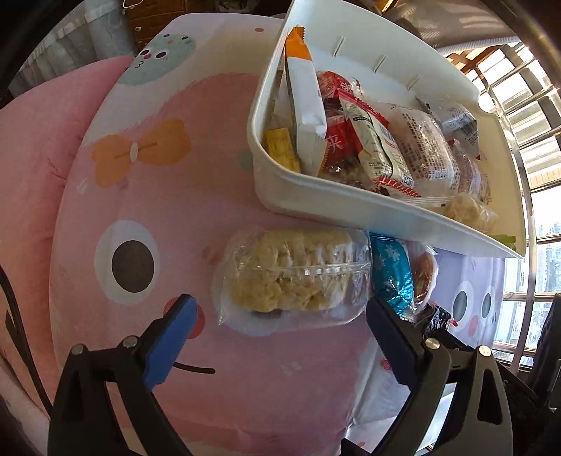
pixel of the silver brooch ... not in frame
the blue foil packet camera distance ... 147 mm
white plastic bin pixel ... (351, 207)
